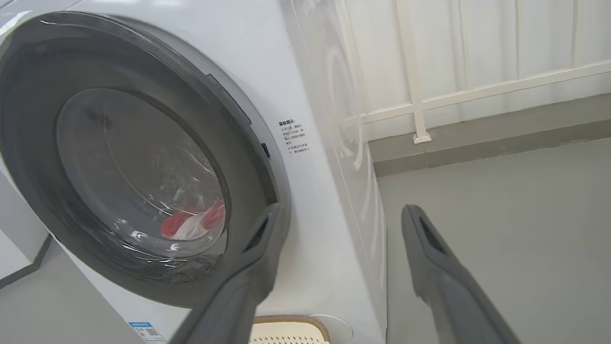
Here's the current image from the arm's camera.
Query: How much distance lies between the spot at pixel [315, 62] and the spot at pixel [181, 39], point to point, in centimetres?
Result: About 17.9 cm.
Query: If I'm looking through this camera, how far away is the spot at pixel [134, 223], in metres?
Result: About 0.607 m.
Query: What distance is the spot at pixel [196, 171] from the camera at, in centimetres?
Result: About 57.9 cm.
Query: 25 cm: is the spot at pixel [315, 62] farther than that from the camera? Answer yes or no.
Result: Yes.
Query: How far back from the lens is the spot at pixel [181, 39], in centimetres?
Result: About 38.9 cm.
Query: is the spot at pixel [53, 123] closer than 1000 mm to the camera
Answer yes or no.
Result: Yes.
